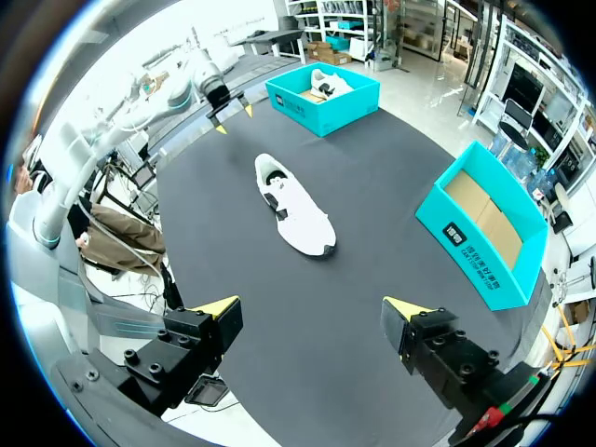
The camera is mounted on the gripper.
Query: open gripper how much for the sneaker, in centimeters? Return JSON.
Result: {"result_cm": 9.6}
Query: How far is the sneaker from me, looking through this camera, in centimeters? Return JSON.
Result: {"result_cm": 44.4}
